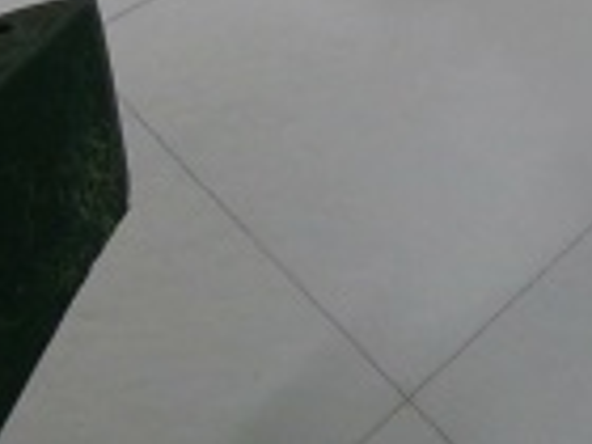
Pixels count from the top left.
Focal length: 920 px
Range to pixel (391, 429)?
13.5 cm.
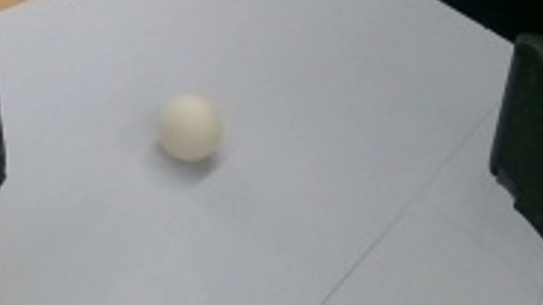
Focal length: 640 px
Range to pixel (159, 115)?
37.9 cm.
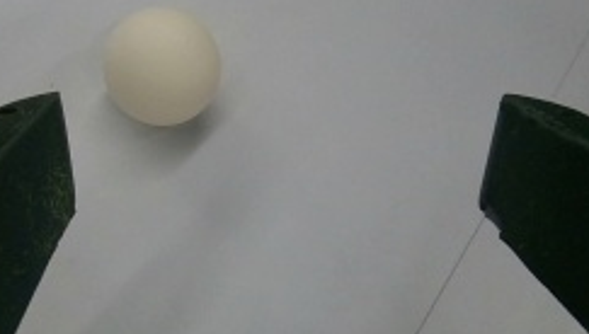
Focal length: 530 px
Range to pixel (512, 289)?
20.4 cm.
